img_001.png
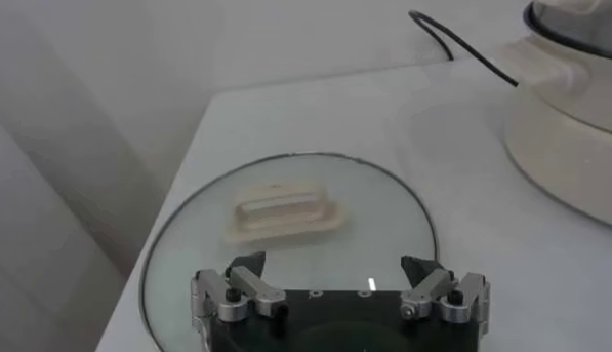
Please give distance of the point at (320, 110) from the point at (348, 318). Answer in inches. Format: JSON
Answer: {"value_in": 16.0}
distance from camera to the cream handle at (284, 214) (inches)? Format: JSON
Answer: {"value_in": 11.8}
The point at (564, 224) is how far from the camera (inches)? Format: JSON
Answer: {"value_in": 11.4}
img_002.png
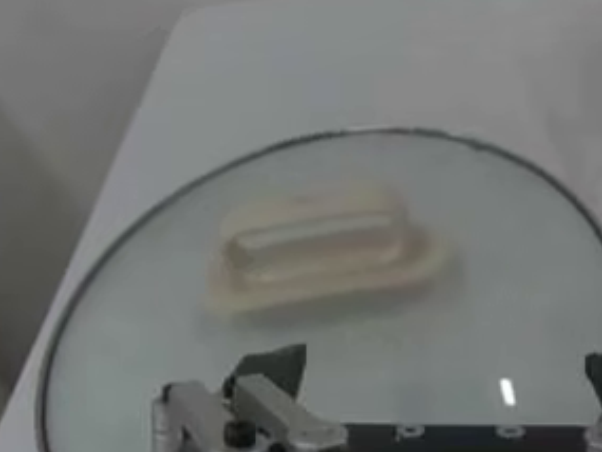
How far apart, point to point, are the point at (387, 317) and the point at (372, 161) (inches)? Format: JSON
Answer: {"value_in": 4.6}
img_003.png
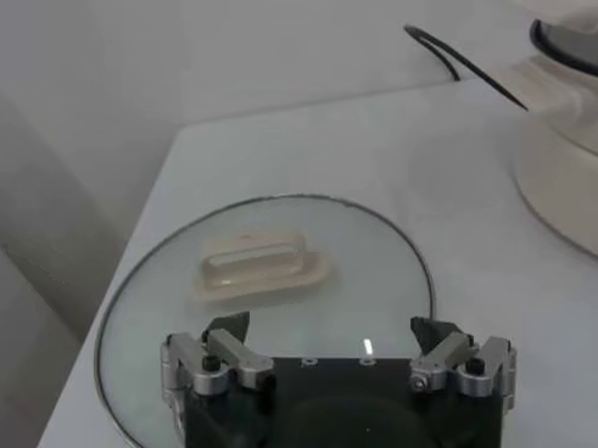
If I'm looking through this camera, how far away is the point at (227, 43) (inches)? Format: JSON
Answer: {"value_in": 21.9}
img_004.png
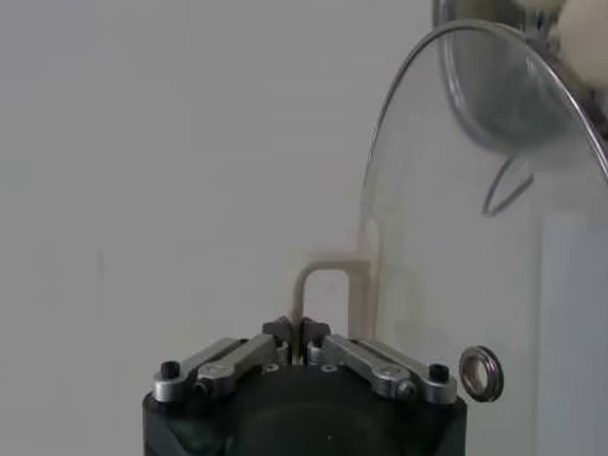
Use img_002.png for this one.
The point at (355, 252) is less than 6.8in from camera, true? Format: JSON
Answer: {"value": false}
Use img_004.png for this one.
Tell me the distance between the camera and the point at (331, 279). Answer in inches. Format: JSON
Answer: {"value_in": 22.0}
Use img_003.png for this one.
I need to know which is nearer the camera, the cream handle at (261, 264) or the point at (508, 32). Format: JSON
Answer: {"value": "cream handle at (261, 264)"}
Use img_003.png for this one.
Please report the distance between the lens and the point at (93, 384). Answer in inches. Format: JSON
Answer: {"value_in": 11.7}
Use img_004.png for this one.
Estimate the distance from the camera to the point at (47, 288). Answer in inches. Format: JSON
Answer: {"value_in": 21.4}
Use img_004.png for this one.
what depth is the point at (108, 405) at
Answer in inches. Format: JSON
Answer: {"value_in": 21.8}
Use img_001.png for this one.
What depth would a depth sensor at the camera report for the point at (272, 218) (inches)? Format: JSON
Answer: {"value_in": 11.8}
